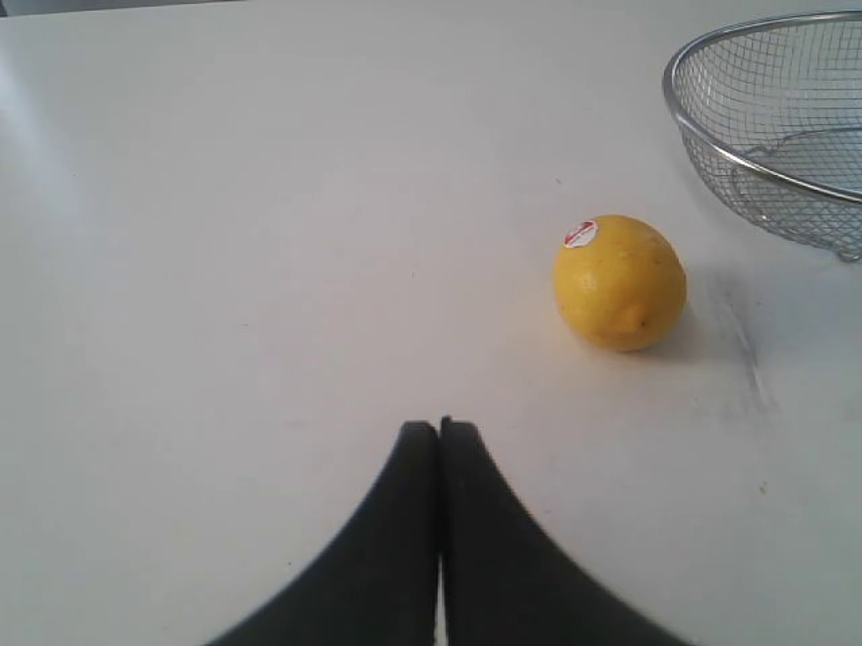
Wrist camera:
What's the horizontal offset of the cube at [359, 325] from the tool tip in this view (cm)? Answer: I don't see a cube.
